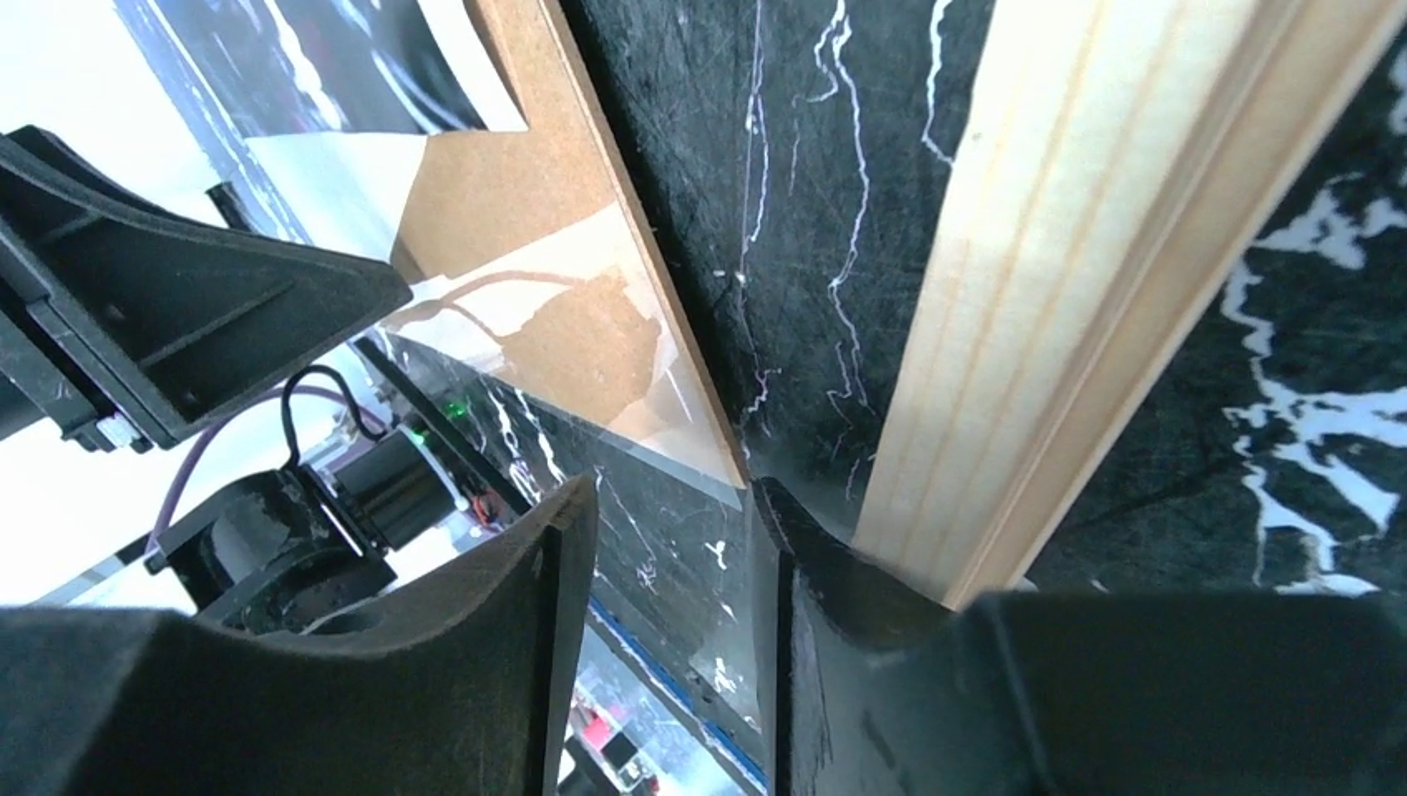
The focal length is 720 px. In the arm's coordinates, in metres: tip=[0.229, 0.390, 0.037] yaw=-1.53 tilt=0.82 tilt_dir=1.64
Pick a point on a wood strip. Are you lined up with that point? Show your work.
Wood strip: pixel (1155, 106)
Spot straight below the gripper: (719, 448)
Gap right in the picture ≈ 0.049 m
Gap up in the picture ≈ 0.102 m
Picture right, in the arm's axes = (cos(yaw), sin(yaw)) = (cos(-1.53), sin(-1.53)) = (0.041, -0.999)
Picture up, in the arm's axes = (-sin(yaw), cos(yaw)) = (0.999, 0.041)
Move = gap right · picture right + gap up · picture up = 0.049 · (0.041, -0.999) + 0.102 · (0.999, 0.041) = (0.104, -0.045) m
New position = tip + move = (0.229, 0.390) + (0.104, -0.045) = (0.333, 0.345) m
Distance to move = √(0.104² + (-0.045)²) = 0.113 m
Lined up (within 0.02 m)? 0.113 ≥ 0.02, so no
